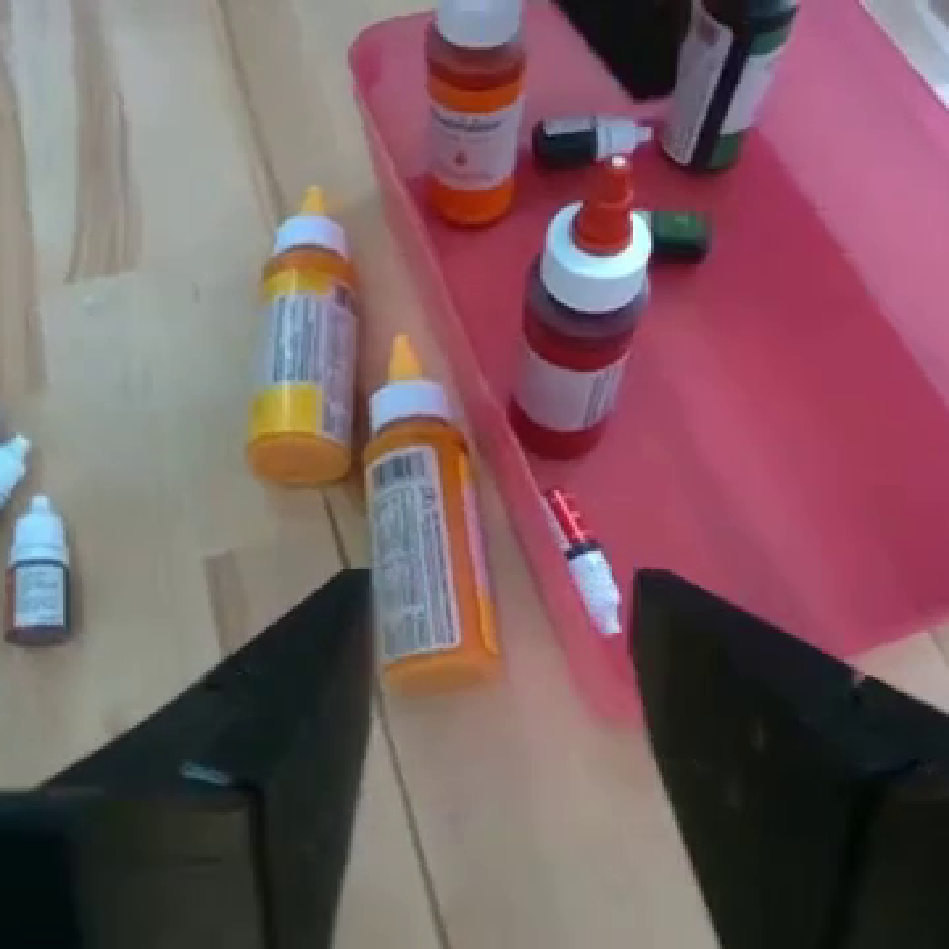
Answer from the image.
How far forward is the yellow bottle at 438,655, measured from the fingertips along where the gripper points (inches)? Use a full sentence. The approach depth from the fingertips to the yellow bottle at 438,655 is about 4.3 inches.
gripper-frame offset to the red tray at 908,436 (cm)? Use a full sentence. The TCP reaches the red tray at 908,436 after a tool-frame translation of 15.6 centimetres right, 3.9 centimetres down and 19.4 centimetres forward.
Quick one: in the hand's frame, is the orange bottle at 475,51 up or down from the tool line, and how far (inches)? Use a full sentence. The gripper's vertical error to the orange bottle at 475,51, expressed in its own frame, is 3.4 inches up.
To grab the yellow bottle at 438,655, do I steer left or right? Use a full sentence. Horizontally, the yellow bottle at 438,655 is offset from the gripper to the left.
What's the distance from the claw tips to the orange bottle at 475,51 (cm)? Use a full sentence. From the end effector fingertips to the orange bottle at 475,51 it is 22.6 centimetres.
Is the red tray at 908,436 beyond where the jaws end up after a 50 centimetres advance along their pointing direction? nope
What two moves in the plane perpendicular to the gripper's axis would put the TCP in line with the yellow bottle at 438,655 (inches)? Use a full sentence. In the tool frame, pointing the fingers straight at the yellow bottle at 438,655 calls for a shift of 0.4 inches left and 2.9 inches down.
